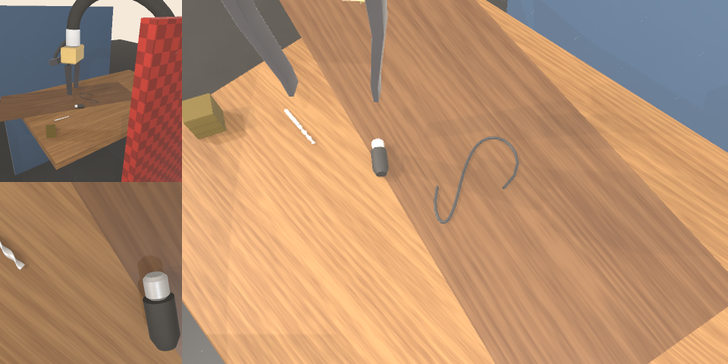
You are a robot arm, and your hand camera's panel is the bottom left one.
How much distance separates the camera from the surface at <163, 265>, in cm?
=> It's 21.3 cm away.
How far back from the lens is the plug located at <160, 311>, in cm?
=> 20.2 cm or so.
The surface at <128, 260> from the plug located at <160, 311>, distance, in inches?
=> I'd say 1.4 in.
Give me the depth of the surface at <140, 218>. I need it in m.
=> 0.205 m, roughly.
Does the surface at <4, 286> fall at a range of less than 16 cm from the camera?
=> No.
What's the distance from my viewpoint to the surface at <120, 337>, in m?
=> Somewhere near 0.228 m.
